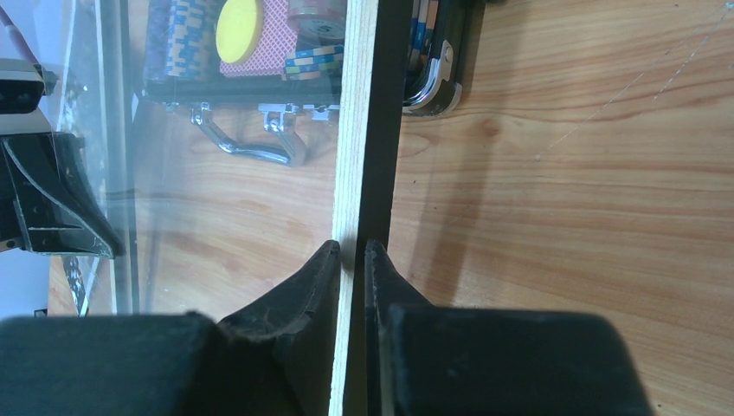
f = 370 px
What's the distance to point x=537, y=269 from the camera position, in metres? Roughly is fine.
Roughly 0.15 metres.
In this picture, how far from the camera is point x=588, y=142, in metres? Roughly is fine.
Roughly 0.14 metres.
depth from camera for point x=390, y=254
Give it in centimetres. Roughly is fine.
Roughly 20 centimetres.
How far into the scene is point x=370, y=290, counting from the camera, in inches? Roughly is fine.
Roughly 4 inches.
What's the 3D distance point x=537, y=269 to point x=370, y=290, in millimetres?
Roughly 91 millimetres.
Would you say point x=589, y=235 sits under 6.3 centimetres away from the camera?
No.
